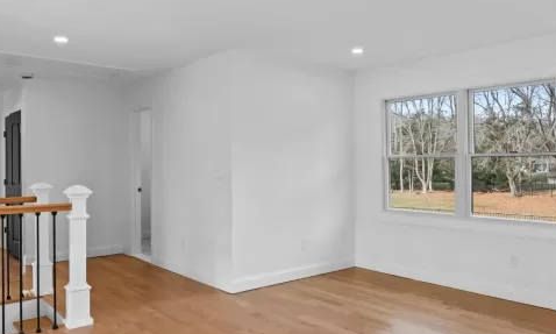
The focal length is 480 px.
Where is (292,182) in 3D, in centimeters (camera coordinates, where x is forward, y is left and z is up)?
(535, -17, -17)

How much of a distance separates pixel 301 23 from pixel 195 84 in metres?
1.89

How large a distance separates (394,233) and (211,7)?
10.9 ft

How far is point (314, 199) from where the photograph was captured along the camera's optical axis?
5.56 metres

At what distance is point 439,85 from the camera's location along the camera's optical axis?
5.04 meters

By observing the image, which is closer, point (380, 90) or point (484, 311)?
point (484, 311)

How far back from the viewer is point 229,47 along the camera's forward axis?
4.76 metres

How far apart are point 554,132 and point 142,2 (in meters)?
3.69

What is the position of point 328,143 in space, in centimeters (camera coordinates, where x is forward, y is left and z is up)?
(572, -61, 28)

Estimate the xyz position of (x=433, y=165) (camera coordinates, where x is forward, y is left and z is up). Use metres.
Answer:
(5.28, -1.75, 0.01)

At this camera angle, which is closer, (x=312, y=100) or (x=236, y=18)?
(x=236, y=18)

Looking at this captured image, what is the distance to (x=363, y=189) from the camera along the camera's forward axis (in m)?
5.88

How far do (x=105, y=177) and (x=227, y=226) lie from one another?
2.91 metres

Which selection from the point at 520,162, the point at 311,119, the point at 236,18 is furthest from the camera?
the point at 311,119

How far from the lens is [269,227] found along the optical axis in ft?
16.9

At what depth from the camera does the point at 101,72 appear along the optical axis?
6221 mm

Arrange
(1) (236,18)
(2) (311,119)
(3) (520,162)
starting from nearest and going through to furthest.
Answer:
(1) (236,18) < (3) (520,162) < (2) (311,119)

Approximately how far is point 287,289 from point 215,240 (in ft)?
2.98

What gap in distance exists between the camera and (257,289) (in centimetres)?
500

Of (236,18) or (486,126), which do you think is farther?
(486,126)

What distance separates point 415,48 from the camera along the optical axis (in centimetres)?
474

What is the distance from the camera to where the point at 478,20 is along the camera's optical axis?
378 cm

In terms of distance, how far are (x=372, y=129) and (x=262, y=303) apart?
251 cm
